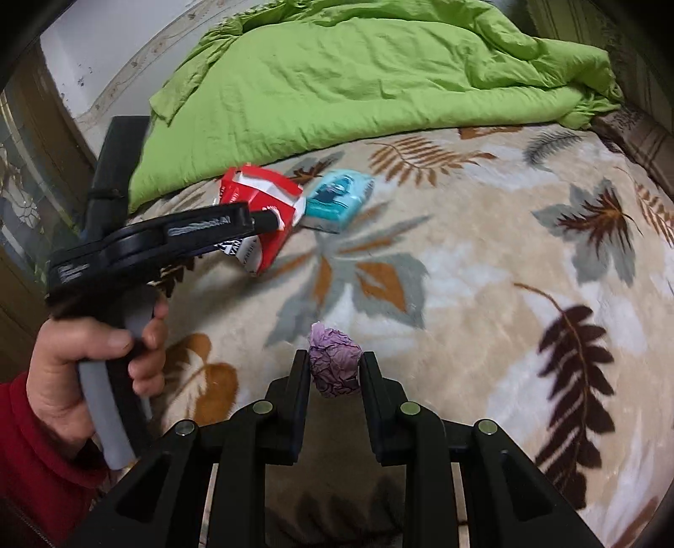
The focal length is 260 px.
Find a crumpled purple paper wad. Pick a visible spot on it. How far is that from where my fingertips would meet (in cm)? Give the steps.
Where the fingertips would meet: at (334, 362), depth ≈ 12.9 cm
Crumpled purple paper wad: at (335, 365), depth ≈ 10.8 cm
Forward = object depth − fingertip depth = 10.8 − 12.9 = -2.1 cm
Right of the fingertips ≈ 0.0 cm
Down from the fingertips ≈ -0.5 cm
Straight-line distance = √(forward² + right² + down²) = √((-2.1)² + 0.0² + (-0.5)²) = 2.2 cm
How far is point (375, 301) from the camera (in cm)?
16.4
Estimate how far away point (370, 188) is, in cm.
23.3
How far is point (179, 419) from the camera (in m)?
0.144
